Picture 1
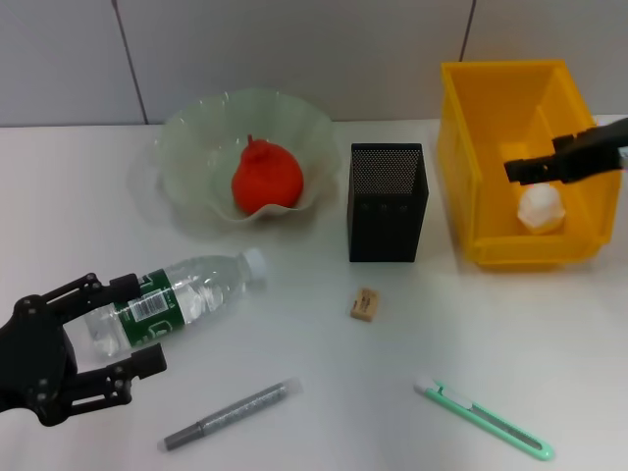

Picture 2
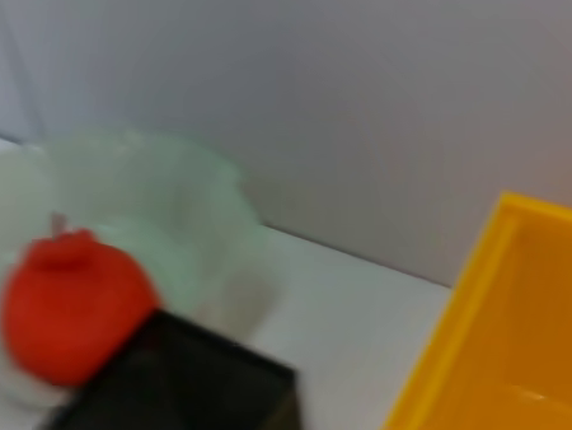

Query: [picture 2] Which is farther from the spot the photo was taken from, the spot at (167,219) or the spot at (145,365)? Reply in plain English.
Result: Between the spot at (167,219) and the spot at (145,365), the more distant from the lens is the spot at (167,219).
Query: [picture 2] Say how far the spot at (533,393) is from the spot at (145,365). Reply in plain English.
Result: A string stretched from the spot at (533,393) to the spot at (145,365) would measure 207 millimeters.
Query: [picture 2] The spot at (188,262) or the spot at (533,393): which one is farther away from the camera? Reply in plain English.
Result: Depth comparison of the spot at (188,262) and the spot at (533,393): the farther is the spot at (188,262).
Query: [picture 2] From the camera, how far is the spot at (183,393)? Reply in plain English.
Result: The depth of the spot at (183,393) is 343 millimeters.
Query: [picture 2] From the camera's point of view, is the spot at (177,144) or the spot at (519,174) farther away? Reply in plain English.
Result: In terms of distance to the camera, between the spot at (519,174) and the spot at (177,144) the larger belongs to the spot at (177,144).
